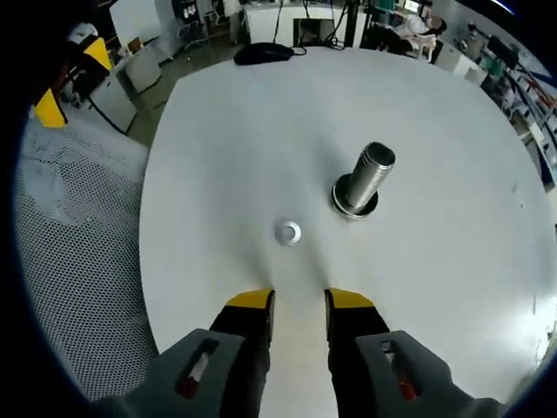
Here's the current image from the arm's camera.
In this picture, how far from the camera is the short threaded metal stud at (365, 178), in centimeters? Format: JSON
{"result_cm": 9.9}

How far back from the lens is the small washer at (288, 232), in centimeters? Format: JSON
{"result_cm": 14.1}

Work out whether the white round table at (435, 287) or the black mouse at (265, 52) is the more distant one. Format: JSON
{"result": "black mouse"}

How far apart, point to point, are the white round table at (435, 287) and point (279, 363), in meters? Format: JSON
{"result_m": 0.146}

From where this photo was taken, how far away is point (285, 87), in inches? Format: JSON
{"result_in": 8.5}

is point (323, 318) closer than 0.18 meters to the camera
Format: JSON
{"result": true}

